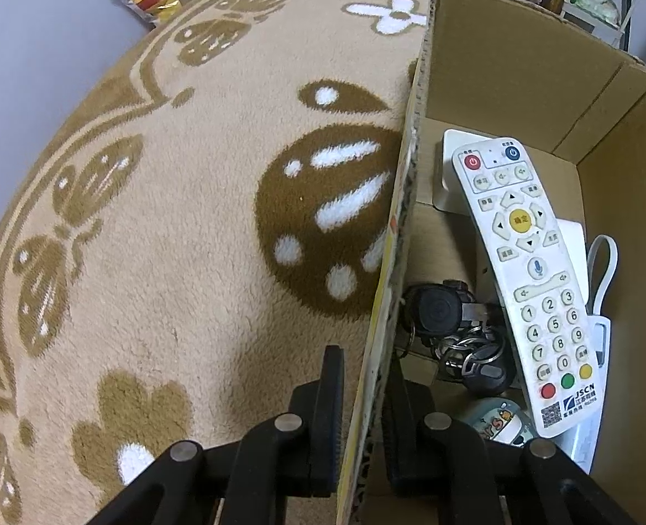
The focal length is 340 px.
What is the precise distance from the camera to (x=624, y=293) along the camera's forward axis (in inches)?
5.17

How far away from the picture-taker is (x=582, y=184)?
0.608 feet

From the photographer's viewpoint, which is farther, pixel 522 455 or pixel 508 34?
pixel 508 34

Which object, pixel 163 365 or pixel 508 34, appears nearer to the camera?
pixel 508 34

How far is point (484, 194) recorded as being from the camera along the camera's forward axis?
0.140 metres

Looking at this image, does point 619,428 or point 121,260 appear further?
point 121,260

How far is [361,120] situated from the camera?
213 millimetres

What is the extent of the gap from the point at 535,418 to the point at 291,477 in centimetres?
11.2

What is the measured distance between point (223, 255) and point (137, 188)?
0.094m

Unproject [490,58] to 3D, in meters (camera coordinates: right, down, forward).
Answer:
(0.088, -0.112, 0.145)

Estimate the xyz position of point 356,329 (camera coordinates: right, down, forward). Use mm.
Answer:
(17, 34, 171)

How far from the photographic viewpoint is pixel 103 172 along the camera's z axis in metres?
0.232

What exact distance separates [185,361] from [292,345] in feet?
0.204

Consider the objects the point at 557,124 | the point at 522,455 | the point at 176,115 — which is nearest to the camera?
the point at 522,455

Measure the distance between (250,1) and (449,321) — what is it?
0.408 metres

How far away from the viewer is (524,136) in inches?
7.55

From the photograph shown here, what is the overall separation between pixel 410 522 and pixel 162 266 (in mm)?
200

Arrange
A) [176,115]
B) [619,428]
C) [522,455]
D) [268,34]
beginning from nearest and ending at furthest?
1. [522,455]
2. [619,428]
3. [176,115]
4. [268,34]

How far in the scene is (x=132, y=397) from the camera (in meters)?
0.168

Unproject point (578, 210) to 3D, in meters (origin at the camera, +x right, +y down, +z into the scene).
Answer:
(0.171, -0.037, 0.182)

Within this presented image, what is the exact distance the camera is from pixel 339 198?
0.194 metres

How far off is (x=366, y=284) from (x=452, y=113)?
126 millimetres

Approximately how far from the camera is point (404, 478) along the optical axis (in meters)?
0.062
